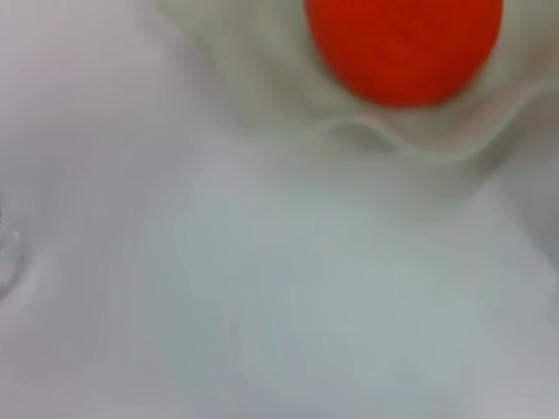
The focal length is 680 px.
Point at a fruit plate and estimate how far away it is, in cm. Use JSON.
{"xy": [558, 45], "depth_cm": 32.1}
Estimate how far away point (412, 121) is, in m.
0.320
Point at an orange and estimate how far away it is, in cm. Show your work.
Location: (404, 53)
Edge pixels: (321, 53), (490, 53)
Apparent size = 490 - 321 = 169 px
True size ≈ 7.5 cm
Depth = focal length * true size / apparent size = 680 * 7.5 / 169 = 30.2 cm
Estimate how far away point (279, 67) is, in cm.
33.6
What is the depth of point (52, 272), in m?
0.303
